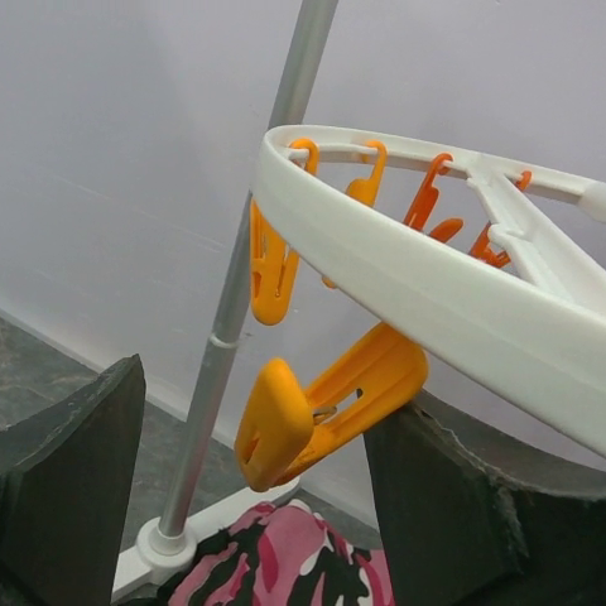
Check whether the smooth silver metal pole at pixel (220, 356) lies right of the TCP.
nope

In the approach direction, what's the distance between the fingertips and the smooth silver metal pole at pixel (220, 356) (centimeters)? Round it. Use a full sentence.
Along the tool axis, the smooth silver metal pole at pixel (220, 356) sits beyond the tool tip by 14 cm.

